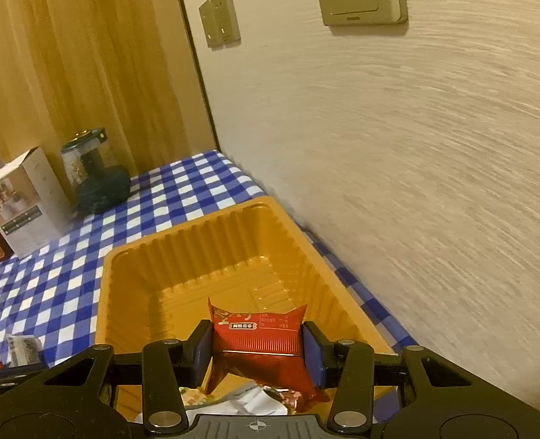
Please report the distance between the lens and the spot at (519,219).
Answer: About 12.9 centimeters
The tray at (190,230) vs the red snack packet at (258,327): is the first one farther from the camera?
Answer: Yes
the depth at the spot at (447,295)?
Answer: About 20.3 centimeters
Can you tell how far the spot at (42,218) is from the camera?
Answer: About 52.1 centimeters
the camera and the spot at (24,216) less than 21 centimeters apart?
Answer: No
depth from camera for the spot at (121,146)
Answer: About 66.9 centimeters
